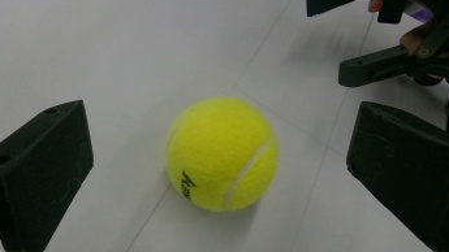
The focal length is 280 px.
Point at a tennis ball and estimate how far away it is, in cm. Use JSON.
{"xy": [221, 155], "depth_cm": 13.9}
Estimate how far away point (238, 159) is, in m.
0.14
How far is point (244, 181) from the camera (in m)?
0.14
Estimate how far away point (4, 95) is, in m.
0.19
